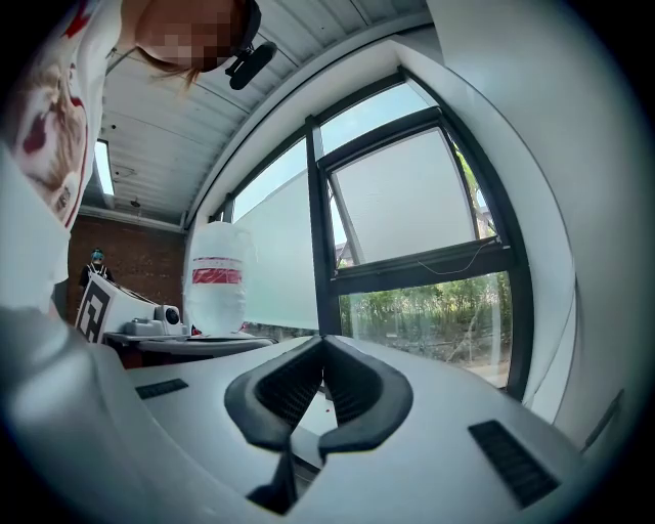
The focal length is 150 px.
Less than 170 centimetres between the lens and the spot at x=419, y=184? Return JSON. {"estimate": true}
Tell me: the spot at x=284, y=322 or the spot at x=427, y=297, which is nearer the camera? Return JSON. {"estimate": "spot at x=427, y=297"}
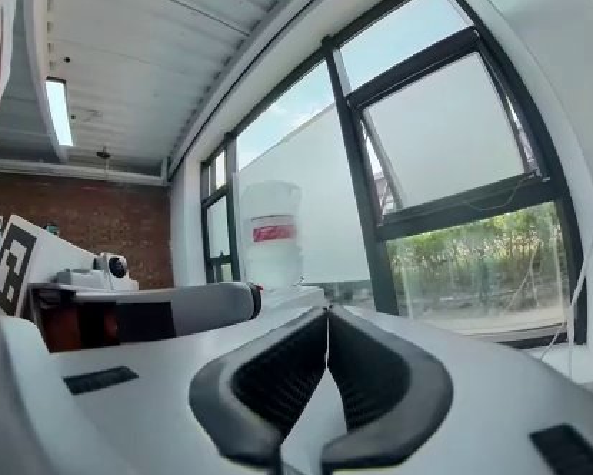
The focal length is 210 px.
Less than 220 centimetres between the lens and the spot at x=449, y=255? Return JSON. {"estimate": true}
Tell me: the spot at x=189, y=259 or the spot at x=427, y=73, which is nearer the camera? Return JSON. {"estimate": "spot at x=427, y=73"}
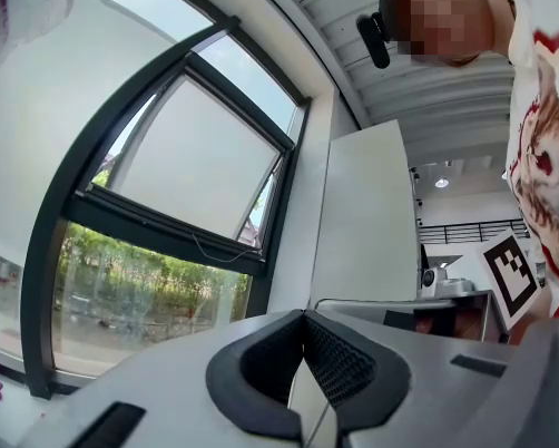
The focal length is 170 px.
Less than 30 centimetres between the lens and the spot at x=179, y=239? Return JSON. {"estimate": false}
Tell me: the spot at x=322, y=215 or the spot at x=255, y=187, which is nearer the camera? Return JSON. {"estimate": "spot at x=322, y=215"}
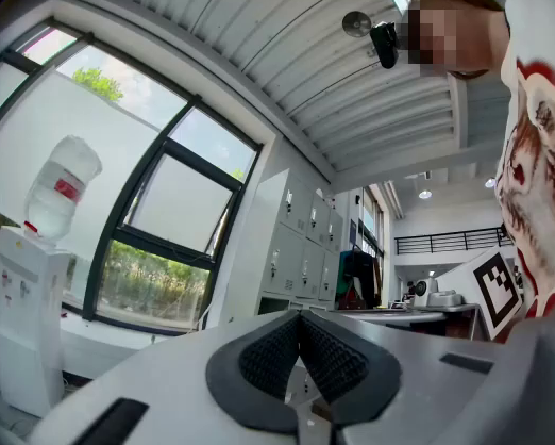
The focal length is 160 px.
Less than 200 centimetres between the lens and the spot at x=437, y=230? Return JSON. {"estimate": false}
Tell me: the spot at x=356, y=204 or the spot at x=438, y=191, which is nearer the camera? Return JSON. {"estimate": "spot at x=356, y=204"}
